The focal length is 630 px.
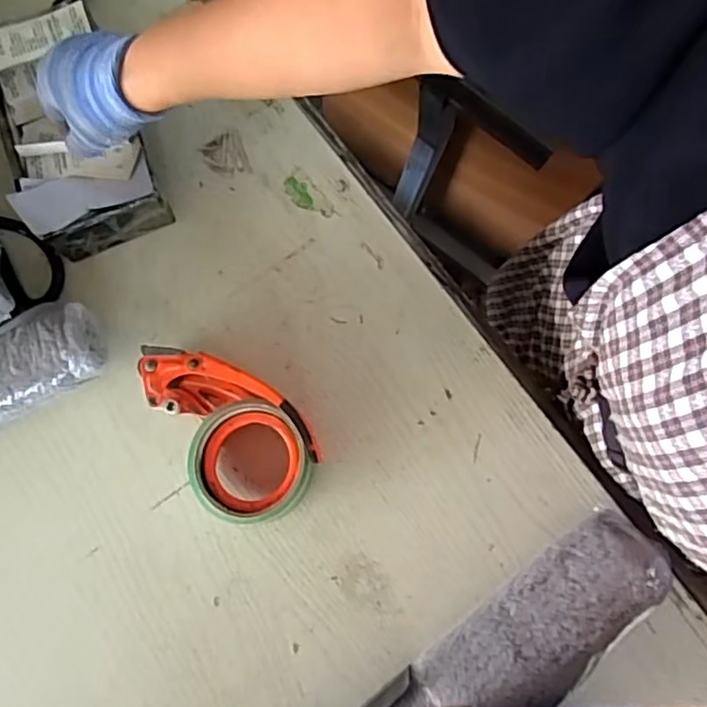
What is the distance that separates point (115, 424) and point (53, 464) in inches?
2.21

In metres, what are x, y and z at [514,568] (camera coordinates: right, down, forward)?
(0.119, 0.159, 0.481)

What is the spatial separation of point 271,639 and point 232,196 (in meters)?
0.367

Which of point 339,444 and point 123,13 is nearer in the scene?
point 339,444

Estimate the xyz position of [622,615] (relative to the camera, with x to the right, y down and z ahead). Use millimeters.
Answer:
(170, 165, 412)

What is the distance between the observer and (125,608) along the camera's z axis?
19.12 inches

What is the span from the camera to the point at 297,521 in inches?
19.53

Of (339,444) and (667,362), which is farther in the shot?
(339,444)

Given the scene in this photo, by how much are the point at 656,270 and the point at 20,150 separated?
19.20 inches

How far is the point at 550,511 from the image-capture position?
19.30 inches

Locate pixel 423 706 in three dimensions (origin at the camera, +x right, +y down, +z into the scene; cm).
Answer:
(4.4, 22.5, 41.6)

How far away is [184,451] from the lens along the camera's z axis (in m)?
0.507

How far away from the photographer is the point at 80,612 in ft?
1.593

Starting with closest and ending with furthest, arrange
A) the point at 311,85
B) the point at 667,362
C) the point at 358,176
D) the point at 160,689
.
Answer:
the point at 667,362 < the point at 311,85 < the point at 160,689 < the point at 358,176

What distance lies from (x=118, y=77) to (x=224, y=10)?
0.091m

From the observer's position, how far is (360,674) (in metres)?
0.470

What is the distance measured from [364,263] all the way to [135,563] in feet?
0.995

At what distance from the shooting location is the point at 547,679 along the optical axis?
40.7 cm

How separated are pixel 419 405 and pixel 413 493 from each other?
0.069m

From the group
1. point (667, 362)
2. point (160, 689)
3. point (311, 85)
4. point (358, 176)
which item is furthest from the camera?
point (358, 176)

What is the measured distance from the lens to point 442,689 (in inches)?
16.40

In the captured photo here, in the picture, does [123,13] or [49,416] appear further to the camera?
[123,13]

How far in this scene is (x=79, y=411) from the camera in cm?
51.4
